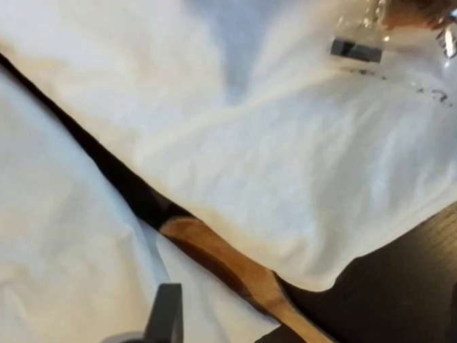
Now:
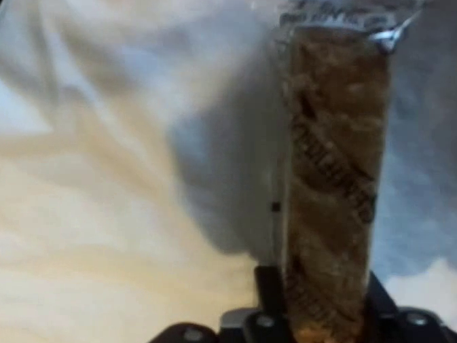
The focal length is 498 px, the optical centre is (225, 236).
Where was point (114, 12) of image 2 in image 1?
out of view
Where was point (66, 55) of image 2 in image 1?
out of view
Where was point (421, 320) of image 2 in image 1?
on the gripper
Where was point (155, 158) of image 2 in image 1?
out of view
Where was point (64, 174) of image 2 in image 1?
out of view
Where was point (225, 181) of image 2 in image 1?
out of view
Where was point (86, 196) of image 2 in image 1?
out of view
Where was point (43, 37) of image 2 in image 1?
out of view
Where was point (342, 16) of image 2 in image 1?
out of view
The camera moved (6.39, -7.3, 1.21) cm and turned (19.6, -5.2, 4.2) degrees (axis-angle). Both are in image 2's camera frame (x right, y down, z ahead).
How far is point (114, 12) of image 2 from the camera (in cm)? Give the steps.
Match in image 1: out of view, so can't triangulate
Estimated depth: about 13.7 cm
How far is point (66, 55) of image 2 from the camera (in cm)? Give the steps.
Match in image 1: out of view, so can't triangulate
Estimated depth: about 14.4 cm
